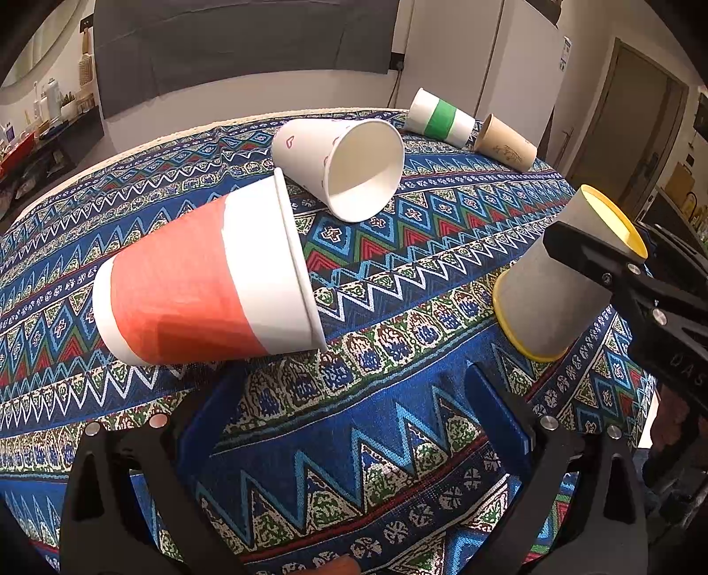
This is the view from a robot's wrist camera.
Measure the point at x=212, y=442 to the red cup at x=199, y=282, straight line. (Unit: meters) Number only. 0.055
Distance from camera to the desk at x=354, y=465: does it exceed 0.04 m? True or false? true
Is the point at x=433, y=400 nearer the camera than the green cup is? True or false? true
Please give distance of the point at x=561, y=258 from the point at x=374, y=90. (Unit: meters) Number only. 1.205
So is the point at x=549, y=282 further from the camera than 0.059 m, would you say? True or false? true
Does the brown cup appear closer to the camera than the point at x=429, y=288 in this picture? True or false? false
